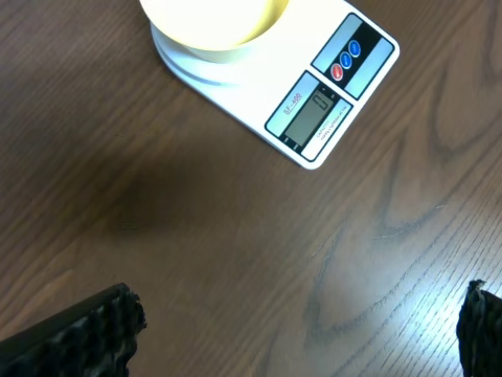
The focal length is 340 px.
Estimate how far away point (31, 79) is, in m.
0.324
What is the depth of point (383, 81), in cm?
33.5
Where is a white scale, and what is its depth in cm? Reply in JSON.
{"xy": [296, 88], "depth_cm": 30.9}
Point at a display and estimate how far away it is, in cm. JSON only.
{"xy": [317, 108], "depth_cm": 31.0}
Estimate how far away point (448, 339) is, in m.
0.306
